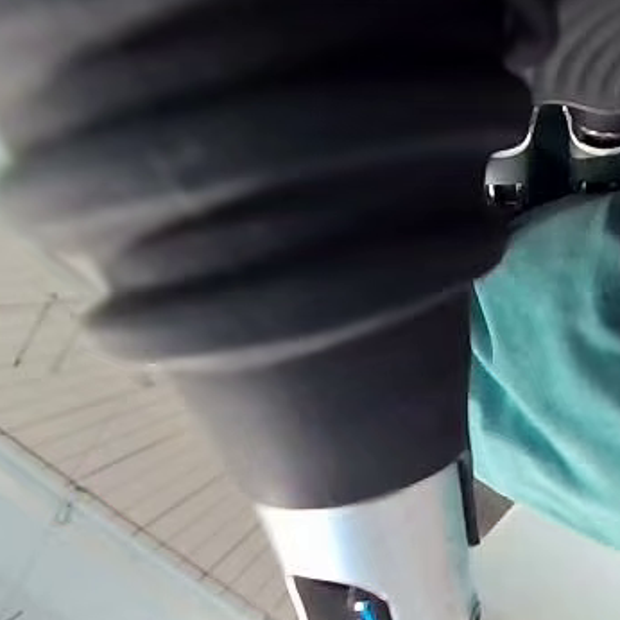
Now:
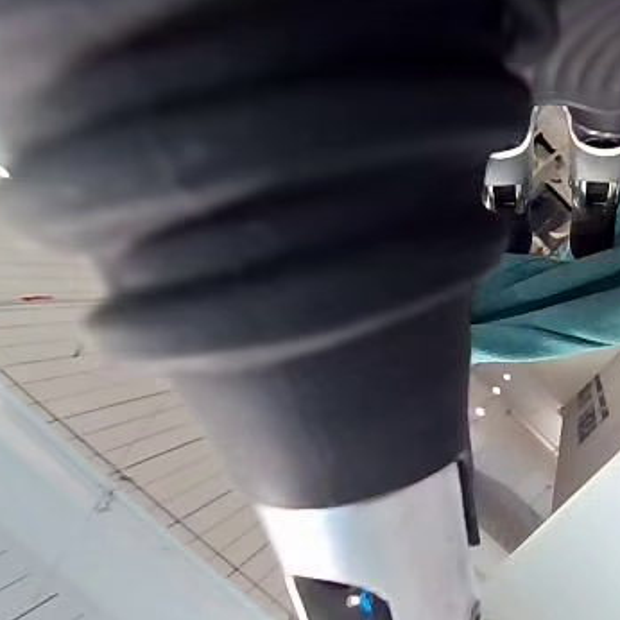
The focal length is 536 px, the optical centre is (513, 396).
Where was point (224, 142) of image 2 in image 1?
on the gripper
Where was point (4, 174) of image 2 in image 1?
on the gripper
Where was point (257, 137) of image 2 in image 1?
on the gripper
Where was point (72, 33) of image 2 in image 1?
on the gripper
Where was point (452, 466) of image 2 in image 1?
on the gripper
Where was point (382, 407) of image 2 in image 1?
on the gripper
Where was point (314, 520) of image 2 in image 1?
on the gripper
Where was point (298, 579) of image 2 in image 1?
on the gripper
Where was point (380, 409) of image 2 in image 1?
on the gripper
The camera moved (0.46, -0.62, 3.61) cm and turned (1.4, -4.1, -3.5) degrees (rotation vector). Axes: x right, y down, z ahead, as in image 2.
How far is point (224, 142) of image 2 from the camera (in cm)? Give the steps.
Match in image 1: it moves with the camera, so can't triangulate
Depth by eye ≈ 4.3 cm
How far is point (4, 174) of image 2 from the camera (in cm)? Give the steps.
Match in image 1: it moves with the camera, so can't triangulate
Depth by eye ≈ 4.3 cm
